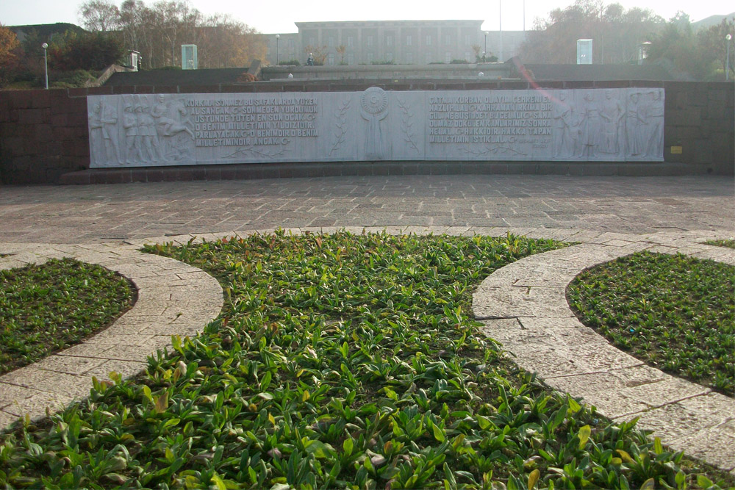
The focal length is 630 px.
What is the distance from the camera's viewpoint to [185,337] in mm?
2896

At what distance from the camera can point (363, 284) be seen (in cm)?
386

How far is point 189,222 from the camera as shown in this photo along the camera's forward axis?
673 cm

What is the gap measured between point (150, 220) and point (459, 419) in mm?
5529

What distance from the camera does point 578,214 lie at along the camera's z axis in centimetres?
681

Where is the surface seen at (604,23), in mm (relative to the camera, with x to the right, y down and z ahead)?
(23636, -22133, 62688)

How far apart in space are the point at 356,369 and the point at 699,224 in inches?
190

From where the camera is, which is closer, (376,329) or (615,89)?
(376,329)

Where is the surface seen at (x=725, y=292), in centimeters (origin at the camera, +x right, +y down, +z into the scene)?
(198, 26, 348)

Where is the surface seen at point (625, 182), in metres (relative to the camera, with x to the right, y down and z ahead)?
(4.18, -1.01, 10.20)

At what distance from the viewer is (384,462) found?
1.92 m

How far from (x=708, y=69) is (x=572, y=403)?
4090 cm

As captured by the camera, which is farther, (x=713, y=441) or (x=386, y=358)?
(x=386, y=358)

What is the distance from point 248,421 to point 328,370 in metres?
0.50

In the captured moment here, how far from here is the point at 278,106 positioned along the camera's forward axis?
11758 millimetres

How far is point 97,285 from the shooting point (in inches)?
157

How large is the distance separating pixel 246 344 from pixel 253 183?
8.10 m

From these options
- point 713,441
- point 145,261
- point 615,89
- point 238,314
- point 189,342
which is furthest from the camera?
point 615,89

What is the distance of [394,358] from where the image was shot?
2666 mm

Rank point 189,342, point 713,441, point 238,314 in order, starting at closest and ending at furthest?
point 713,441 < point 189,342 < point 238,314

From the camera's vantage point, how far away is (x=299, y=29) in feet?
243

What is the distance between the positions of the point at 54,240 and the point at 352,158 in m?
6.83

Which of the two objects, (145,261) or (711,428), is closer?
(711,428)
